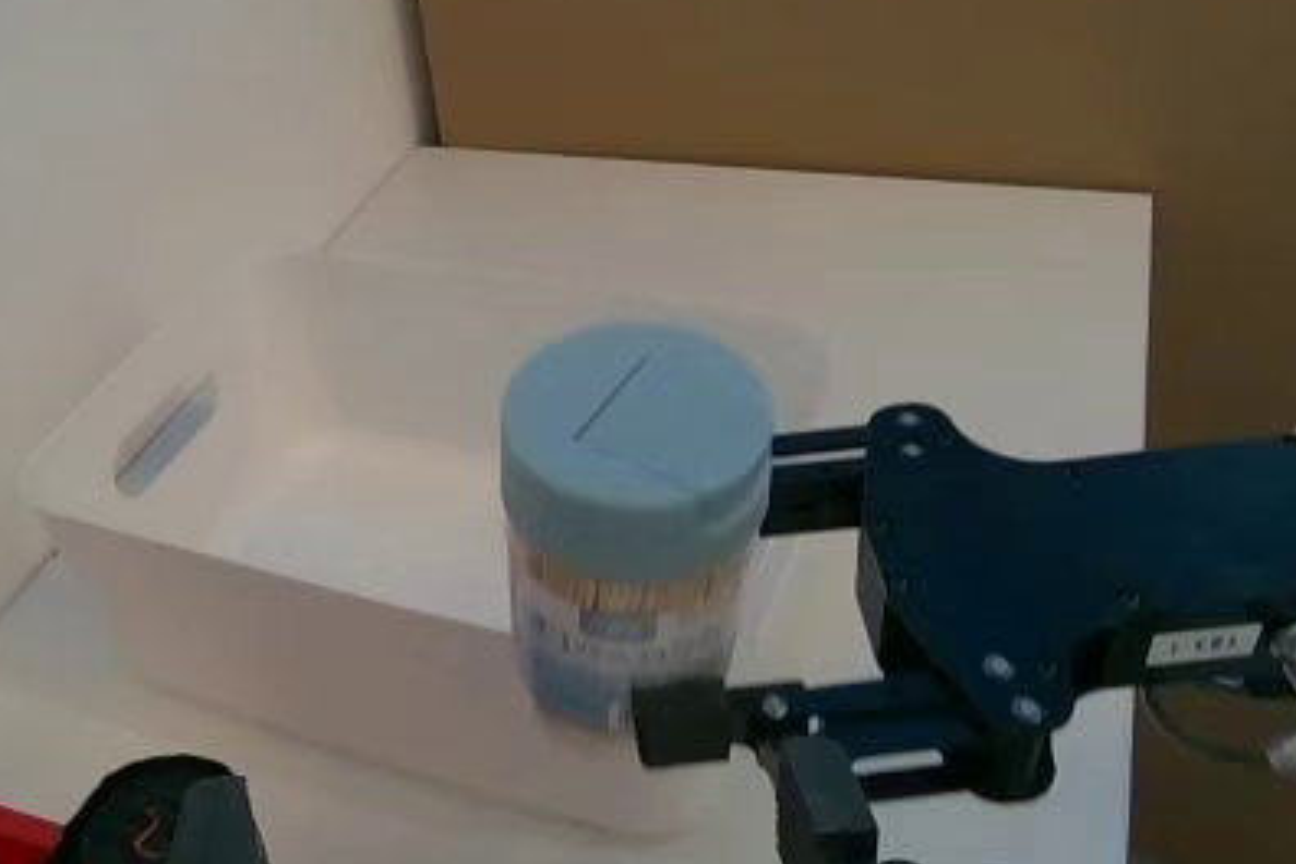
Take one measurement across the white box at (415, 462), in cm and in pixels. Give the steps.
Real size ≈ 21.6 cm
Opposite edges: (340, 746), (466, 272)
Size in the image = √((466 - 340)² + (746 - 272)²) = 490 px
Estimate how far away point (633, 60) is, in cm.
86.9
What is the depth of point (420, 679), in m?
0.46
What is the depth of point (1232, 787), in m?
1.05
